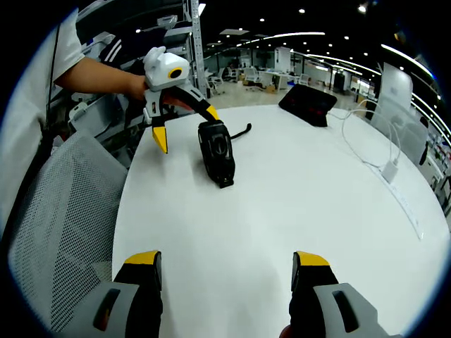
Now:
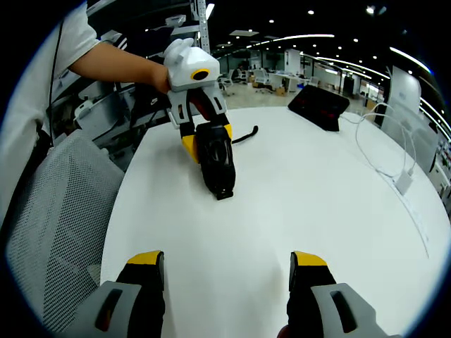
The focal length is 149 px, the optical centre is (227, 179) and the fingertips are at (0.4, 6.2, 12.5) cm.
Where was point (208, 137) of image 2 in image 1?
[211, 134]
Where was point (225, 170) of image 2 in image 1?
[226, 162]
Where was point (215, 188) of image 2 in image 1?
[218, 178]
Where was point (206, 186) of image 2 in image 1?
[209, 177]
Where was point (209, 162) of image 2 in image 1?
[213, 155]
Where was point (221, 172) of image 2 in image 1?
[223, 163]
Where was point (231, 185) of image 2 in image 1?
[231, 176]
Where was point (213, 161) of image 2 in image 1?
[216, 154]
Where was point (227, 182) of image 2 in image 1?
[228, 172]
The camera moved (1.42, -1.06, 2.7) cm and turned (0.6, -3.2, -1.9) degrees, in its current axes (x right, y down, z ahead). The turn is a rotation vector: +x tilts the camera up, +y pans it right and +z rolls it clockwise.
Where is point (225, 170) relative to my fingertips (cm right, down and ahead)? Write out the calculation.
In image 1: (226, 162)
Lens distortion: small
With the camera's turn undone = (226, 162) rotated by (-0.6, 3.2, 1.9) degrees = (235, 164)
Disparity in x = 235 - 225 = 10 px
Pixels from centre = 235 - 227 = 8 px
Depth = (focal length · move right - pixels from centre · move ahead) / disparity = (149 · 1.42 - 8 · 2.7) / 10 = (211.58 - 21.6) / 10 = 189.98 / 10 = 19.0 cm
Right of the camera = (x - centre x) · depth / focal length = (225 - 227) · 19.0 / 149 = -0.3 cm
Down from the camera = (y - centre y) · depth / focal length = (170 - 179) · 19.0 / 149 = -1.1 cm
Offset = (right, down, depth) - fingertips = (-0.3, -1.1, 19.0) - (0.4, 6.2, 12.5) = (-0.7, -7.3, 6.5) cm
Between the fingers? no
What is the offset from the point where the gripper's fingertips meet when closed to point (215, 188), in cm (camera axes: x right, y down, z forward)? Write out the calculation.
In image 1: (218, 178)
Lens distortion: small
With the camera's turn undone = (218, 178) rotated by (-0.6, 3.2, 1.9) degrees = (226, 179)
Disparity in x = 226 - 215 = 11 px
Pixels from centre = 226 - 227 = -1 px
Depth = (focal length · move right - pixels from centre · move ahead) / disparity = (149 · 1.42 - (-1) · 2.7) / 11 = (211.58 - (-2.7)) / 11 = 214.28 / 11 = 19.5 cm
Right of the camera = (x - centre x) · depth / focal length = (215 - 227) · 19.5 / 149 = -1.6 cm
Down from the camera = (y - centre y) · depth / focal length = (188 - 179) · 19.5 / 149 = 1.2 cm
Offset = (right, down, depth) - fingertips = (-1.6, 1.2, 19.5) - (0.4, 6.2, 12.5) = (-2.0, -5.0, 7.0) cm
Between the fingers? no
